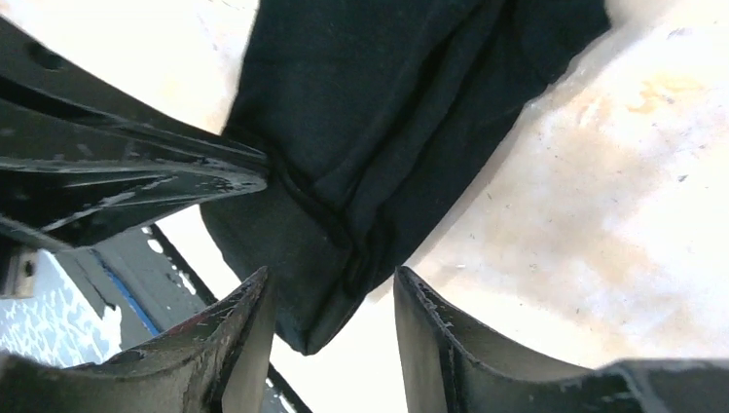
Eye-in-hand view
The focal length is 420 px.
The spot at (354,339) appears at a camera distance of 0.193 meters.
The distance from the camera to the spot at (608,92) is 0.120 meters.
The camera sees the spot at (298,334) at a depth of 0.167 meters.
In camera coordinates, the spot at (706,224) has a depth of 0.117 meters.
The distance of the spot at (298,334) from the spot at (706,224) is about 0.137 meters.
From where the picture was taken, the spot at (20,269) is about 0.142 meters away.
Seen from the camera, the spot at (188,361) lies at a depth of 0.066 meters.
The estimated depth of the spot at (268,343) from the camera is 0.126 meters.
